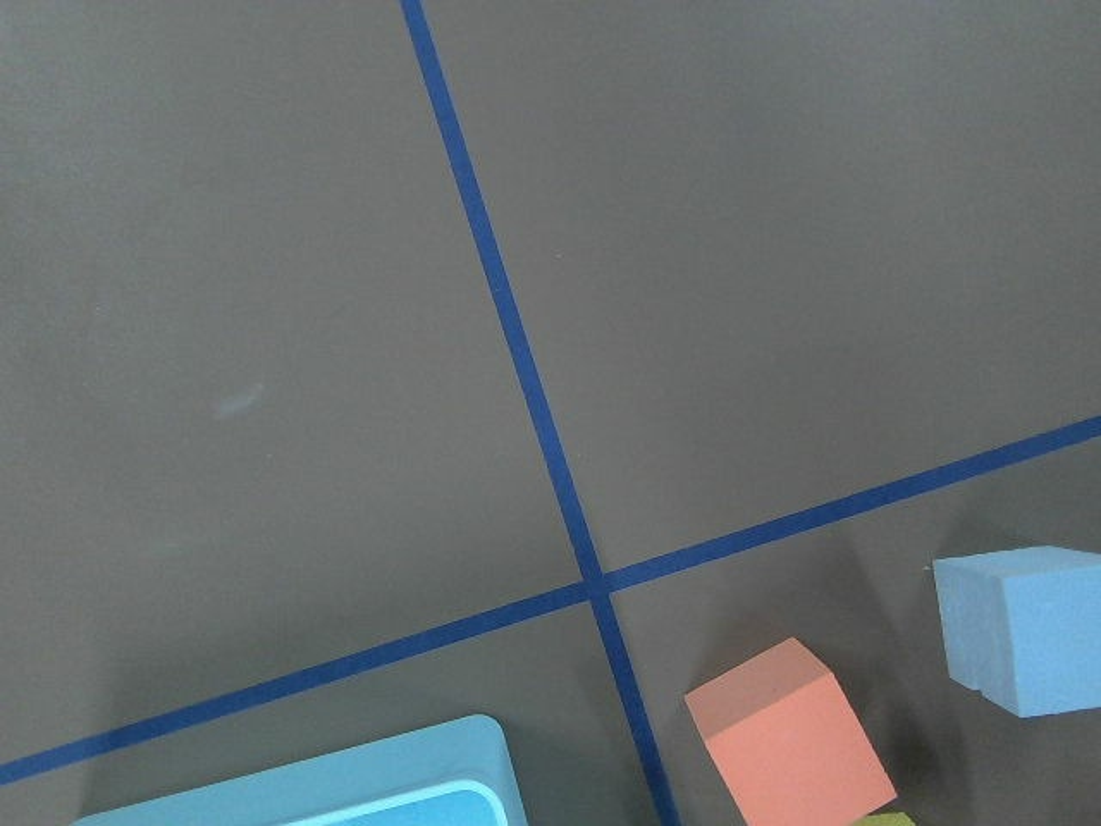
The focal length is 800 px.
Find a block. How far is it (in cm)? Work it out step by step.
Location: (781, 732)
Edges: (724, 782), (853, 713)
Size in the image = √((853 − 724)² + (782 − 713)²) = 146 px
Real size ≈ 6.0 cm
Depth = focal length × real size ÷ size in the image = 800 × 6.0 ÷ 146 = 32.9 cm
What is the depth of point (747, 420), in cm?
39.4
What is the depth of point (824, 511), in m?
0.394
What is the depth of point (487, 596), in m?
0.392
